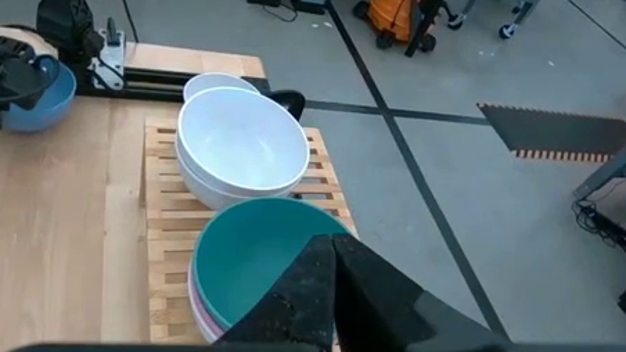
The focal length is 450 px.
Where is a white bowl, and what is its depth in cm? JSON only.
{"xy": [244, 151], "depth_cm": 54.0}
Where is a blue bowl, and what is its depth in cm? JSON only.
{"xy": [22, 121], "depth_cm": 67.0}
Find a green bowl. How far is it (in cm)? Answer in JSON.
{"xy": [252, 240], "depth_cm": 42.2}
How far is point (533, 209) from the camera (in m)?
2.385
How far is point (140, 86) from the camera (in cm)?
86.5
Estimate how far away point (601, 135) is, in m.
3.146
